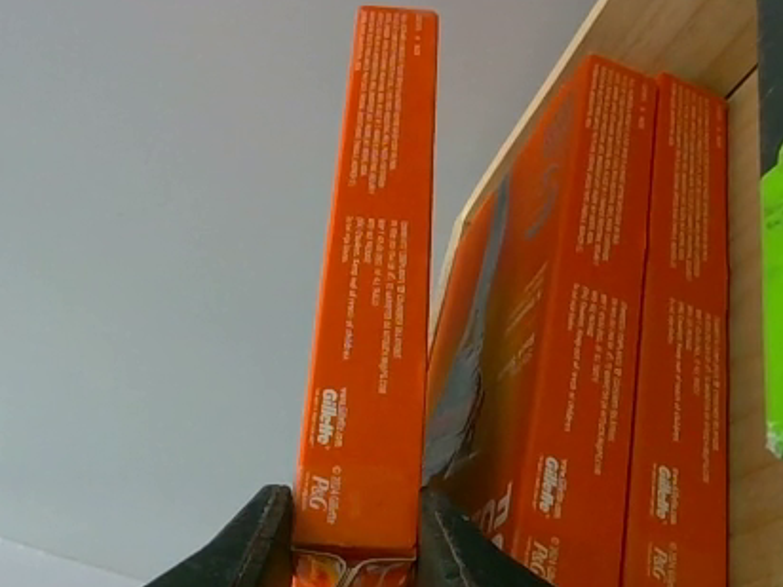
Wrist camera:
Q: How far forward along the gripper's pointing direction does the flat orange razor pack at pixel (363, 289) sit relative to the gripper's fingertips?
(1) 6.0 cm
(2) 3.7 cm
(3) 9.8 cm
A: 2
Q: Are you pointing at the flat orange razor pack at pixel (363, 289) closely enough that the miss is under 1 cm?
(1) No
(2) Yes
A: 1
